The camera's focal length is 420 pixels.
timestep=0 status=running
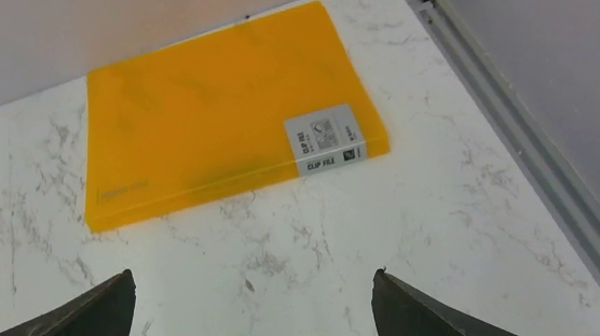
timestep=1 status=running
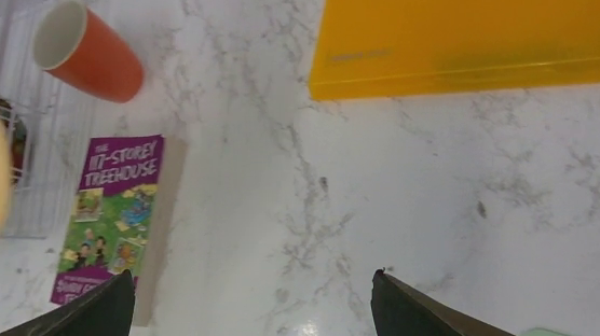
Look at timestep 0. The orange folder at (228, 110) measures 314 millimeters across.
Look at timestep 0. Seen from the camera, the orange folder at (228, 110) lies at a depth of 475 millimeters.
